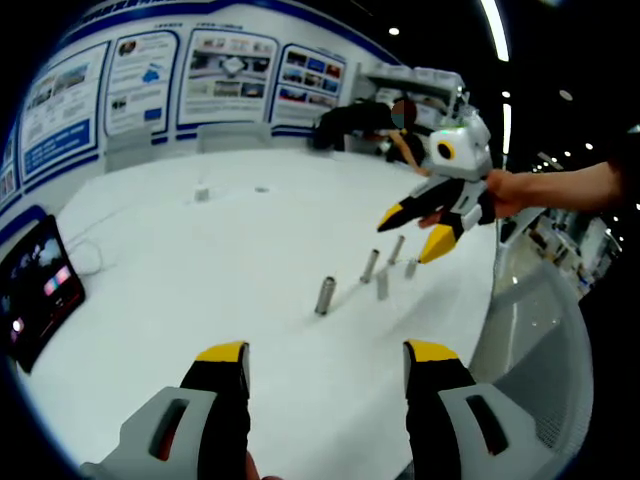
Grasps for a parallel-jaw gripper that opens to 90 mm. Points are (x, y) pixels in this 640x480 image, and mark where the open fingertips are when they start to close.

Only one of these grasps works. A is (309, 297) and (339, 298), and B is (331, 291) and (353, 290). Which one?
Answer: A

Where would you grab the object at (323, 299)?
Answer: [[308, 293], [341, 303]]

